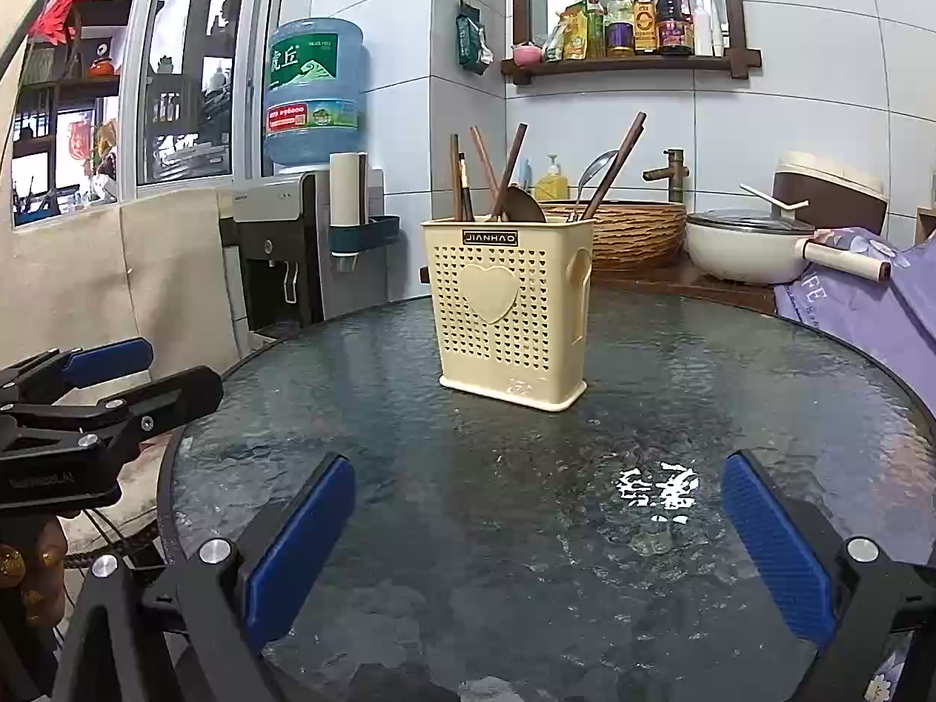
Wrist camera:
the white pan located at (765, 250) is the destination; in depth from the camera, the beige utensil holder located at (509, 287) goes farther
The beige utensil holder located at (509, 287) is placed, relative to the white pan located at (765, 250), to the left in this shot.
